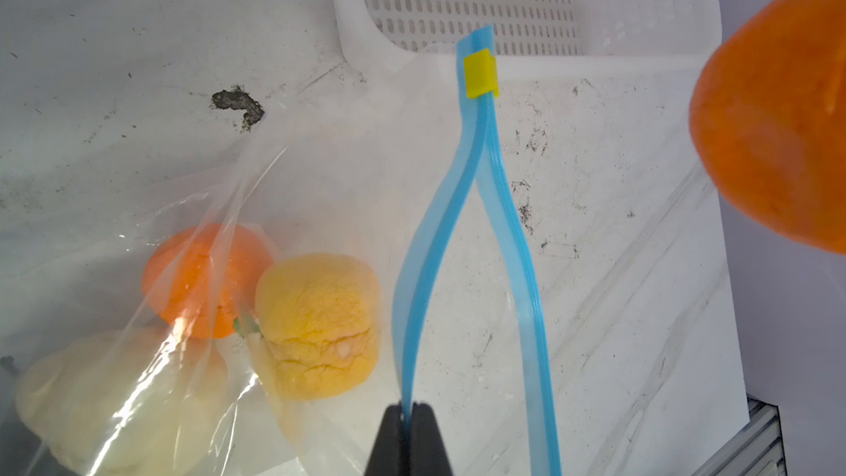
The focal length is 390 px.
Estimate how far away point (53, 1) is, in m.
0.21
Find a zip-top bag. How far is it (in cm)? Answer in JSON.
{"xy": [17, 286], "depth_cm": 20.1}
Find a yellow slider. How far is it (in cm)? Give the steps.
Location: (481, 73)
Edges: (478, 51), (483, 94)
Apparent span = sqrt((483 - 478)^2 + (94 - 51)^2) = 43 px
Physical span ≈ 1.4 cm
Distance = focal length * physical span / apparent span = 390 * 1.4 / 43 = 12.7 cm
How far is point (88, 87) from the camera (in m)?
0.22
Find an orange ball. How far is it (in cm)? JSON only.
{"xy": [838, 106], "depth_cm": 7.2}
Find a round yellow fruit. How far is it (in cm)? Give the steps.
Location: (318, 326)
Edges: (260, 326), (379, 326)
Apparent span = 379 - 260 = 119 px
Physical span ≈ 5.1 cm
Distance = focal length * physical span / apparent span = 390 * 5.1 / 119 = 16.7 cm
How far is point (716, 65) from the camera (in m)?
0.09
